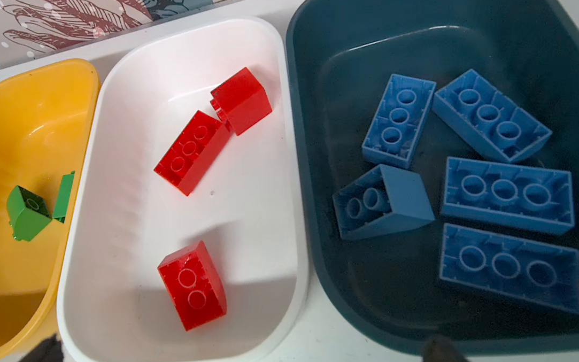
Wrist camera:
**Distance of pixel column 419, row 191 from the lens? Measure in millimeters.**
249

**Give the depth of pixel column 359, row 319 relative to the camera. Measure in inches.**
7.3

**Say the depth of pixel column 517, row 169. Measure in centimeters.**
23.9

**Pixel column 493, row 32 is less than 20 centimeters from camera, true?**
No

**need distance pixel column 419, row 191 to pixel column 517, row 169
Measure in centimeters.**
5.6

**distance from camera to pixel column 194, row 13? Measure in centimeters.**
43.9

